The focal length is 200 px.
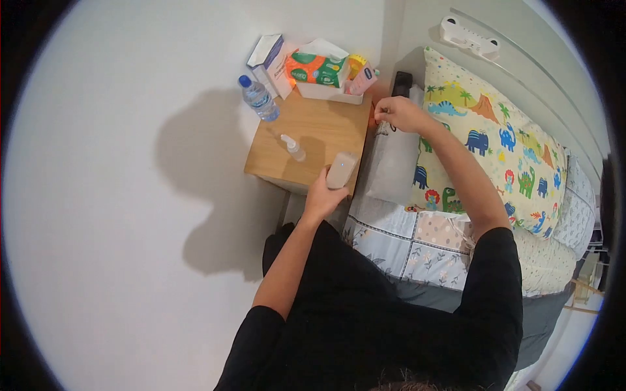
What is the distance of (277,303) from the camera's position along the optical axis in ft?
1.215

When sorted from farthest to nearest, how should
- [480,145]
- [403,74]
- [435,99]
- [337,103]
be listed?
[337,103], [403,74], [435,99], [480,145]

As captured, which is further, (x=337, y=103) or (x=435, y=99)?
(x=337, y=103)

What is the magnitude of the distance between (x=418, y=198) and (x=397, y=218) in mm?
174

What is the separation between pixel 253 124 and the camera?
0.673 metres

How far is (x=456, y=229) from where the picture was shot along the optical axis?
1.766 ft

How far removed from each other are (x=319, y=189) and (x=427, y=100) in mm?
349

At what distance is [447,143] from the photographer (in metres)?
0.306

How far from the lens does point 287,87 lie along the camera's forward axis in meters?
0.653

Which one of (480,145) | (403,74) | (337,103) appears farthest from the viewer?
(337,103)

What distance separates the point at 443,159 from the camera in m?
0.334

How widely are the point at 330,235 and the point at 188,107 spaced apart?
609 mm

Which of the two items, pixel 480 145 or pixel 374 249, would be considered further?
pixel 374 249

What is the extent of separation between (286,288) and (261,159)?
45.2 centimetres

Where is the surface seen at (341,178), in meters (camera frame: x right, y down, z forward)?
(0.072, -0.061, 0.461)

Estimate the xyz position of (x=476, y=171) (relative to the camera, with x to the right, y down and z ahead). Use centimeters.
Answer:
(31.3, -6.4, 27.7)

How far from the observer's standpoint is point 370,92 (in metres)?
0.635

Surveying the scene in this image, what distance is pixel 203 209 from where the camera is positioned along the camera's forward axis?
0.525 metres

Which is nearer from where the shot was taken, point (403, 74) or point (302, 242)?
point (302, 242)

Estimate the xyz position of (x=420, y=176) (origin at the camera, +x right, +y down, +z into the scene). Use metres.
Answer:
(0.259, -0.067, 0.416)

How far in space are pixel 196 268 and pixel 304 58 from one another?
0.724 metres

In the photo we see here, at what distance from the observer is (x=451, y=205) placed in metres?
0.387

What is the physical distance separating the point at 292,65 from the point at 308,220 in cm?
48.0
